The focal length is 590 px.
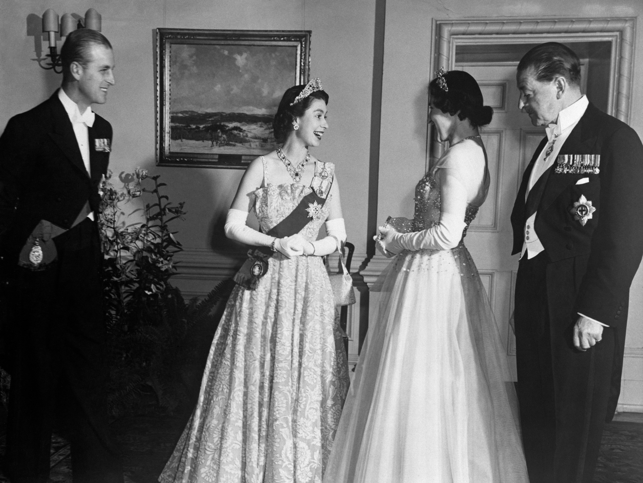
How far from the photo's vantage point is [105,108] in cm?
376

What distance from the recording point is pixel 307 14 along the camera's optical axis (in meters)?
3.62

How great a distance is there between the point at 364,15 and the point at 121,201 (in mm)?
1910

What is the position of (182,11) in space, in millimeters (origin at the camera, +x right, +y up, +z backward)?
(-867, 1428, -3697)

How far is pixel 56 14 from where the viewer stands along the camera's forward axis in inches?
137

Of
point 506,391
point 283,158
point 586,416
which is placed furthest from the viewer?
point 283,158

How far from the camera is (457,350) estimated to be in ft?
7.02

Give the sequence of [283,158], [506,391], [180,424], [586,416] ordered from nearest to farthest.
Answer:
1. [586,416]
2. [506,391]
3. [283,158]
4. [180,424]

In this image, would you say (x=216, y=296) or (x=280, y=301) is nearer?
(x=280, y=301)

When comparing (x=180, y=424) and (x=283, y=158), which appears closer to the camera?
(x=283, y=158)

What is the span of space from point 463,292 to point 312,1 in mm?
2235

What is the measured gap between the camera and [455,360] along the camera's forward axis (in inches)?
83.8

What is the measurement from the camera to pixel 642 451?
3.00 meters

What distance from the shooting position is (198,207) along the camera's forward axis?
3.79 metres

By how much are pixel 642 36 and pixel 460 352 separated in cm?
237

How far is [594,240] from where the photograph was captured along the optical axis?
177cm

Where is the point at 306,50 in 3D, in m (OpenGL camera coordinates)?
(-0.09, 1.16, -3.62)

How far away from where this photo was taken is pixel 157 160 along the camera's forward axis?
12.4 feet

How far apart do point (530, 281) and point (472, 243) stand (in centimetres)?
178

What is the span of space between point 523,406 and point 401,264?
2.26 ft

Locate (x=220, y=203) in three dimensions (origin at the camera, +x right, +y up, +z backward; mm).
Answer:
(-642, 240, -3771)

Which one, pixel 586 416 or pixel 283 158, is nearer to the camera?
pixel 586 416

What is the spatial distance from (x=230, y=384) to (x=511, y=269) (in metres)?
2.05
